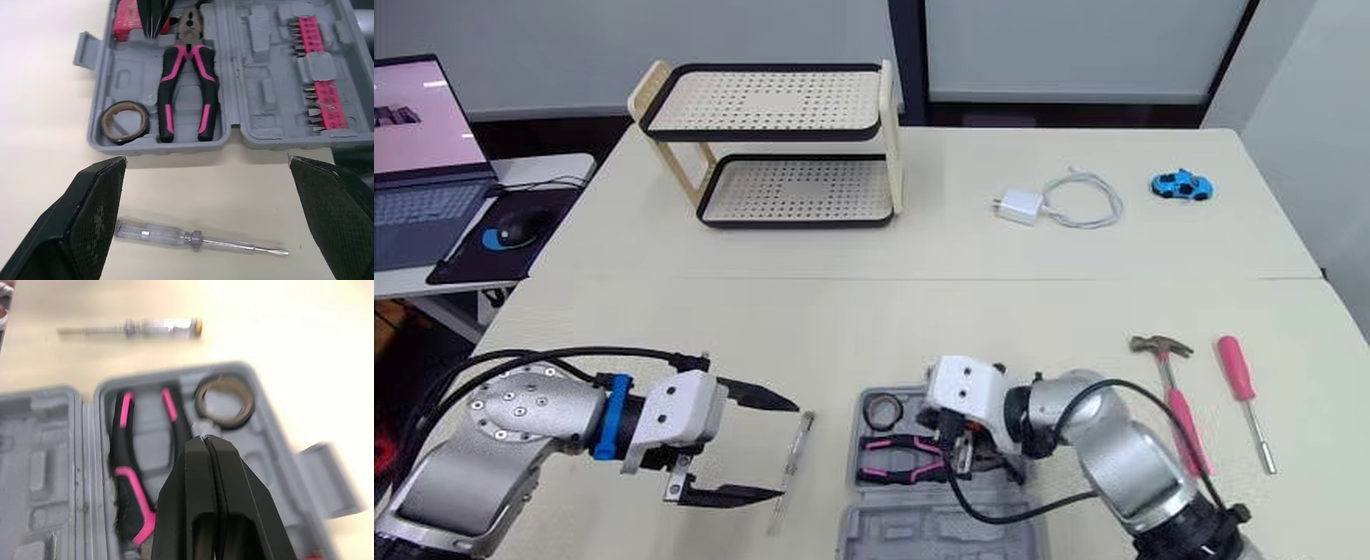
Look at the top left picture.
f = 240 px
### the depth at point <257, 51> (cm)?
About 22.3 cm.

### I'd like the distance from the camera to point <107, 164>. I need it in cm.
About 8.5 cm.

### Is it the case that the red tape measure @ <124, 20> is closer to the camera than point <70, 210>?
No.

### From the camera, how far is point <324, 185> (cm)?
About 7.5 cm.

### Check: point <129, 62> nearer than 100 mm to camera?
No.

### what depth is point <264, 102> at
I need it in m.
About 0.211 m.

